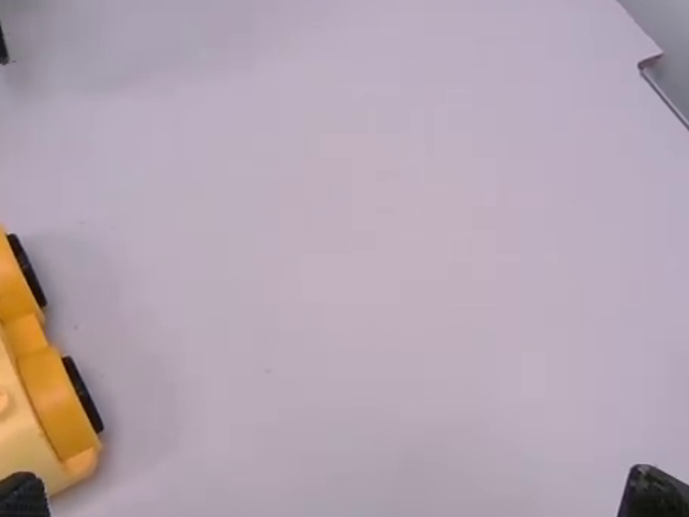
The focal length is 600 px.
The distance between the lens and the surface at x=132, y=109 is 255 millimeters.
A straight line from the surface at x=132, y=109 to the surface at x=442, y=369 would be 170 millimeters long.
The surface at x=606, y=410 appears at a camera distance of 244 millimeters.
The z-distance from the camera to the surface at x=489, y=358 is 242 millimeters.
From the viewpoint of this photo, the surface at x=118, y=229 is 229 millimeters away.
The depth of the surface at x=491, y=275 is 261 millimeters.
